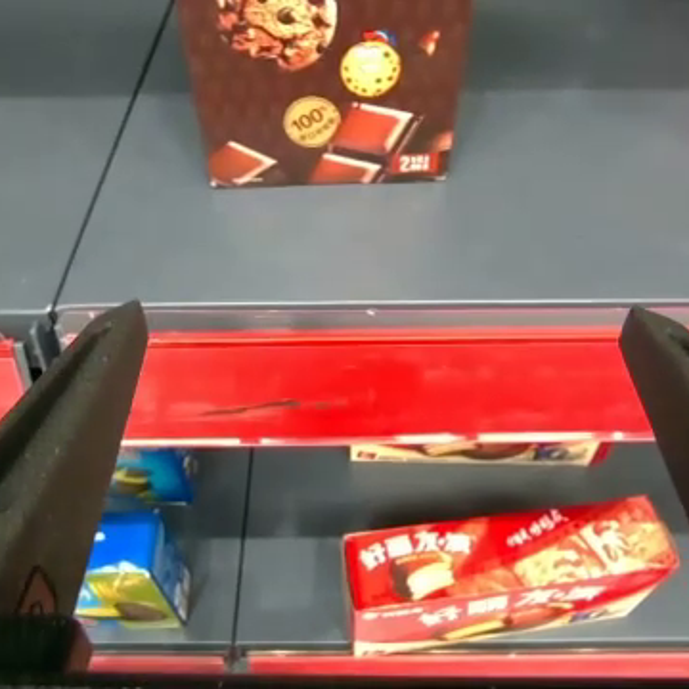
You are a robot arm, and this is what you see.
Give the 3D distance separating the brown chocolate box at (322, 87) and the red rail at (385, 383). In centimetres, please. 10.0 cm
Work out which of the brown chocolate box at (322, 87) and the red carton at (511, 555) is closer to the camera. the brown chocolate box
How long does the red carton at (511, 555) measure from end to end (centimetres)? 22.7 cm
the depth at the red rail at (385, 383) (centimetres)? 20.5 cm
